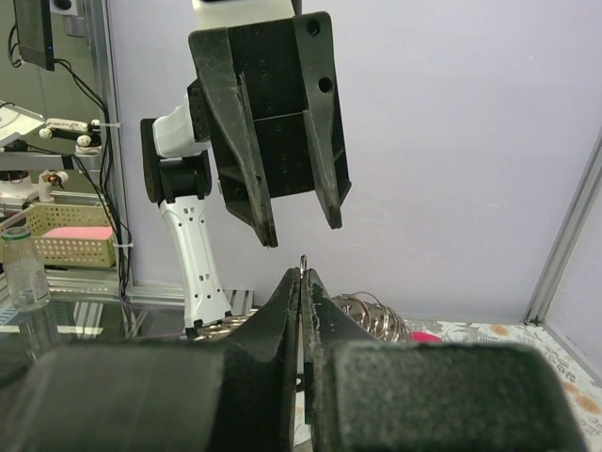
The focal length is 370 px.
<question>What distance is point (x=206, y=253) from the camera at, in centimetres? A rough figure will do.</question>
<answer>55 cm</answer>
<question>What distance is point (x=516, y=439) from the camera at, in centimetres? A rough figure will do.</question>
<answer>3 cm</answer>
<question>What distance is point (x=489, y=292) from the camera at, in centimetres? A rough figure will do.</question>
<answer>92 cm</answer>
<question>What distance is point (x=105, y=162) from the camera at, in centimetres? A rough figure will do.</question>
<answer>74 cm</answer>
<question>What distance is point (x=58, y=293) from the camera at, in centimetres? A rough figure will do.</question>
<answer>82 cm</answer>
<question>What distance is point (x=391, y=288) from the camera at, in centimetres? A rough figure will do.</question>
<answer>91 cm</answer>
